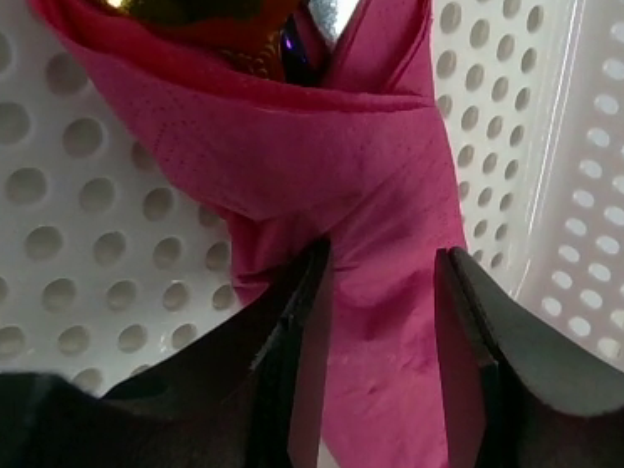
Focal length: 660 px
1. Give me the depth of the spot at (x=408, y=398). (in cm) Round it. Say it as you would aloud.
seventeen centimetres
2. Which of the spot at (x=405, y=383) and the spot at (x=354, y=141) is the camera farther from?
the spot at (x=405, y=383)
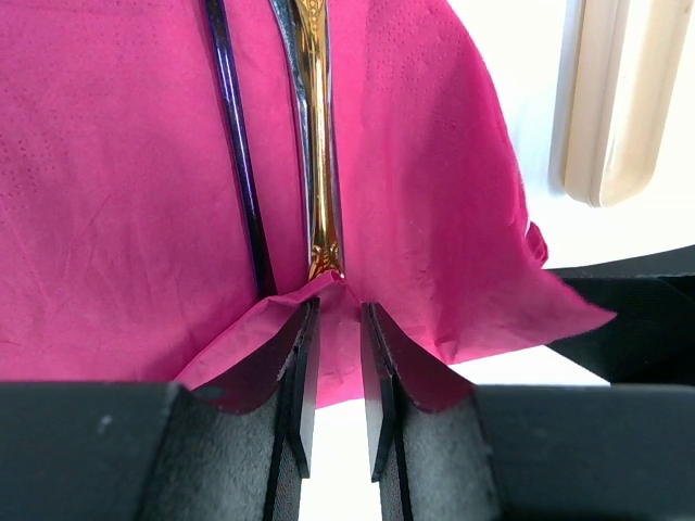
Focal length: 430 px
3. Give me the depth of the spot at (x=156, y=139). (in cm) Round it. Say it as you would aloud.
eleven centimetres
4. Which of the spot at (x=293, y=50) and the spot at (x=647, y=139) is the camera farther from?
the spot at (x=647, y=139)
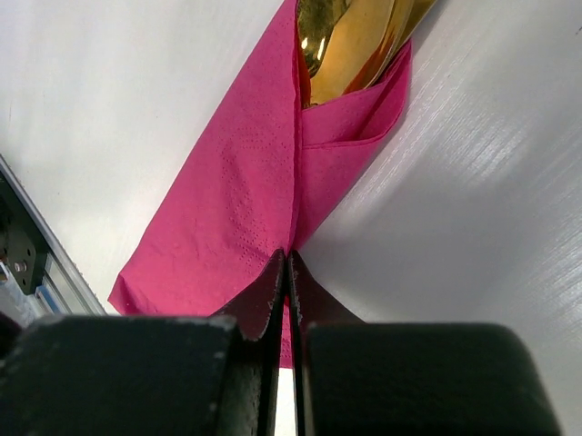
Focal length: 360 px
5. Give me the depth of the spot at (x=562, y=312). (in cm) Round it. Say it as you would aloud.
ten centimetres
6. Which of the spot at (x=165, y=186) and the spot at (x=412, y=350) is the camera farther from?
the spot at (x=165, y=186)
